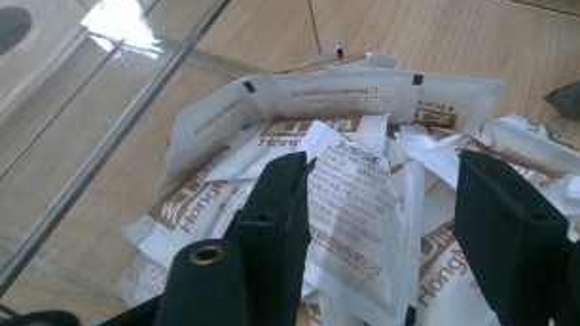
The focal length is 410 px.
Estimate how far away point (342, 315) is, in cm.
12.9
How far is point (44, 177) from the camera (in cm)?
23.4
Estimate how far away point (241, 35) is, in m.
0.269
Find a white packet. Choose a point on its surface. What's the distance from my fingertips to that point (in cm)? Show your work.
Where the fingertips would meet: at (378, 184), depth ~ 11.2 cm
White packet: at (359, 260), depth ~ 12.2 cm
Forward = object depth - fingertip depth = 12.2 - 11.2 = 1.0 cm
Right of the fingertips ~ -0.5 cm
Down from the fingertips ~ 2.3 cm
Total distance = sqrt(forward**2 + right**2 + down**2) = sqrt(1.0**2 + (-0.5)**2 + 2.3**2) = 2.6 cm
